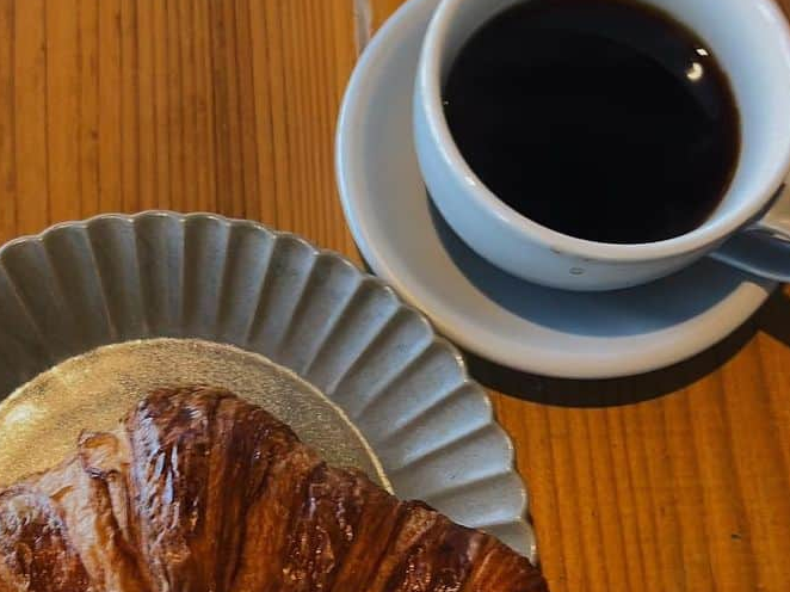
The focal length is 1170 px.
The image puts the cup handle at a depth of twenty-nine centimetres.
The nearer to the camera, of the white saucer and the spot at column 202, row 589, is the spot at column 202, row 589.
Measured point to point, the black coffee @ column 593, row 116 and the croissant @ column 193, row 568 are sixteen centimetres apart.
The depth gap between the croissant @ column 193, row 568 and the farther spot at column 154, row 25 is ten centimetres.
